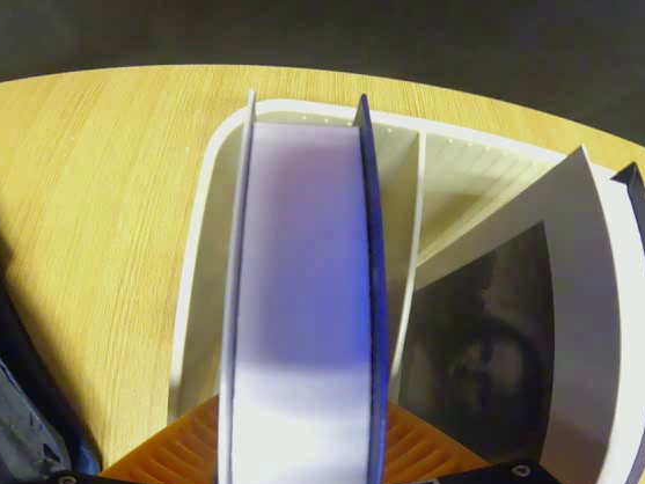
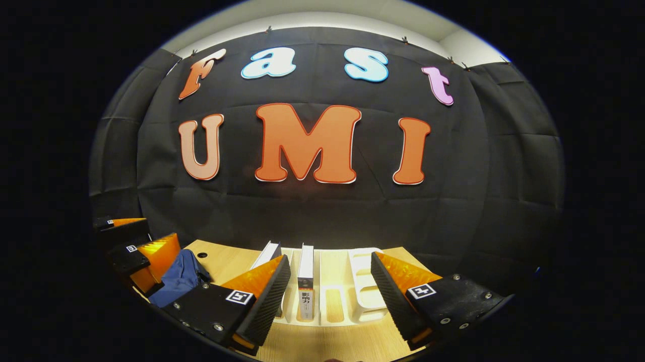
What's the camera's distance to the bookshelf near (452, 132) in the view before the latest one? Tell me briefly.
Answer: About 14.7 centimeters from the camera.
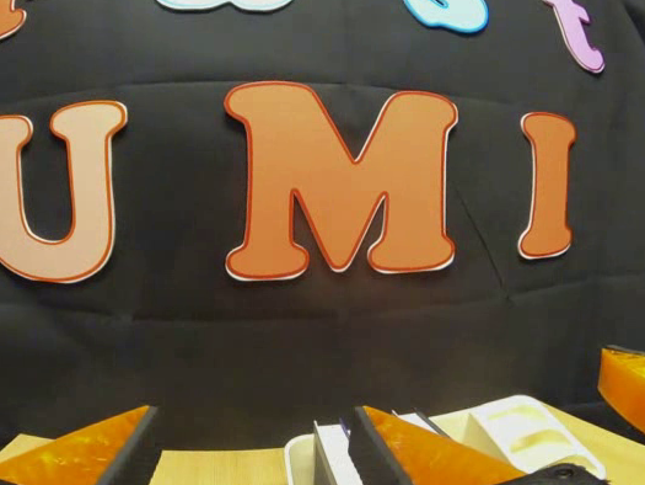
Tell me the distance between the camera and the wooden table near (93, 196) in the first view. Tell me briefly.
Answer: 31.8 centimeters from the camera.
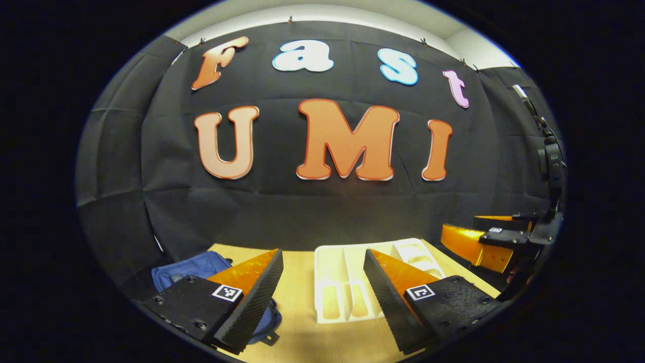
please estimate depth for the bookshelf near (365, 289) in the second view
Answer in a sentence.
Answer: It's about 32.6 centimeters away.
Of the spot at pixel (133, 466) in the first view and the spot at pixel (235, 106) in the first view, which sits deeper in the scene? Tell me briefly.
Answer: Farther: the spot at pixel (235, 106) in the first view
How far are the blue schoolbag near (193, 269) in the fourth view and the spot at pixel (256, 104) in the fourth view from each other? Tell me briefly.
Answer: ~68.3 centimeters
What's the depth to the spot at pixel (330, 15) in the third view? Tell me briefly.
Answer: Depth: 52.9 centimeters.
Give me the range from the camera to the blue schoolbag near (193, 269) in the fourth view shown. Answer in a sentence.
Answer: The camera is 33.7 centimeters from the blue schoolbag near (193, 269) in the fourth view shown.
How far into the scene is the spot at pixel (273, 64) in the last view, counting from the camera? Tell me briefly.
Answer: About 45.4 centimeters.
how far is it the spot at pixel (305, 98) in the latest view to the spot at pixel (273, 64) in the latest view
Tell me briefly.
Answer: Looks like 22.7 centimeters.
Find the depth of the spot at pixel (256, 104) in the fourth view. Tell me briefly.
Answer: Roughly 50.2 centimeters.
